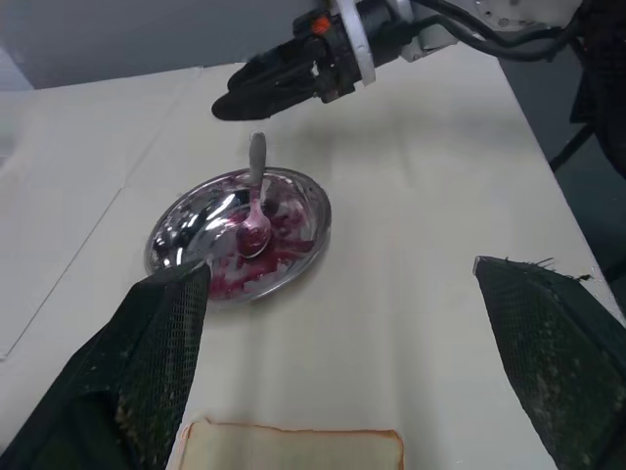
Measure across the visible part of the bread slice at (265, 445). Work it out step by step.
Real size ~ 11.3 cm
Edge pixels: (184, 445), (402, 445)
Apparent size = 402 - 184 = 218 px
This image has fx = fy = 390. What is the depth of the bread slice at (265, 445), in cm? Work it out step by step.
Depth = focal length * real size / apparent size = 390 * 11.3 / 218 = 20.2 cm
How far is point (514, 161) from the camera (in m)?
0.31
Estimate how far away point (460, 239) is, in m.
0.27
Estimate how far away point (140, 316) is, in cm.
6.7
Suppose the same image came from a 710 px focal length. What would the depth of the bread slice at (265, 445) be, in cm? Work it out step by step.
Depth = focal length * real size / apparent size = 710 * 11.3 / 218 = 36.8 cm
